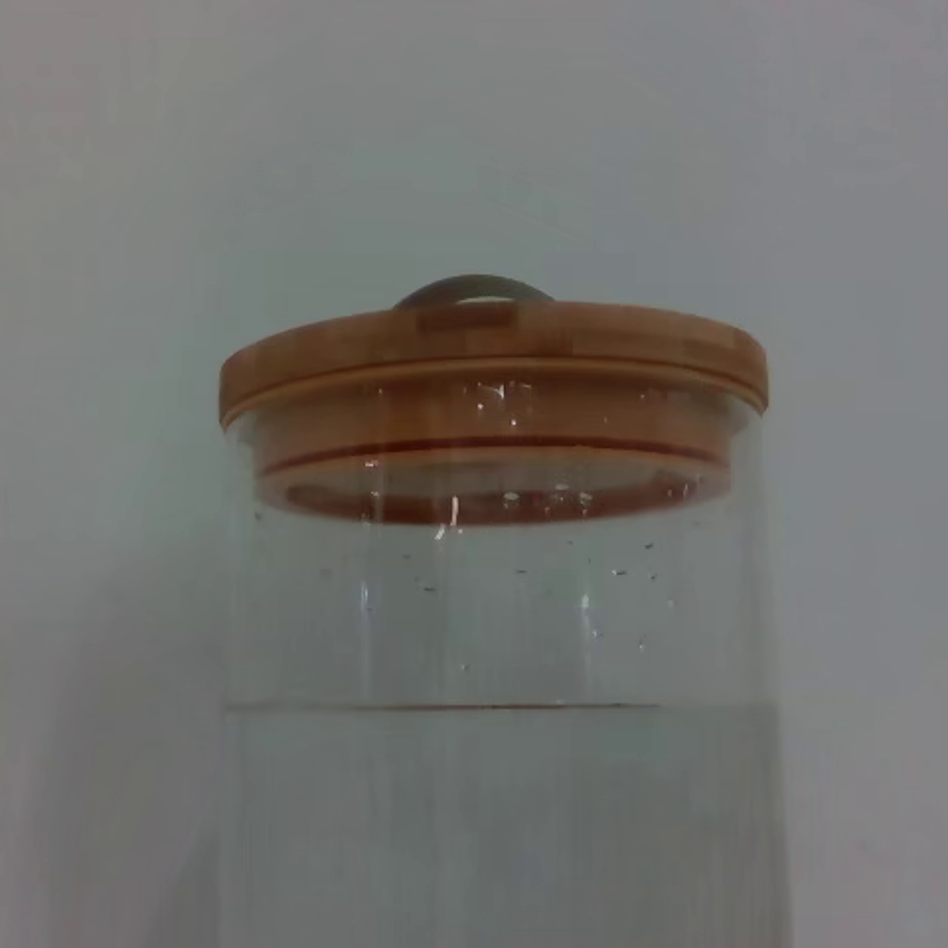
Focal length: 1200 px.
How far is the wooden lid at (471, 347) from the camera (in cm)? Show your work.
True size ≈ 12.8 cm
Endpoints: (236, 354), (755, 340)
Size in pixels = √((755 - 236)² + (354 - 340)²) = 519 px
Distance = focal length × true size / size in pixels = 1200 × 12.8 / 519 = 29.6 cm
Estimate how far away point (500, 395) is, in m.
0.271
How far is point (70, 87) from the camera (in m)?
0.450
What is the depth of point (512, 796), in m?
0.286
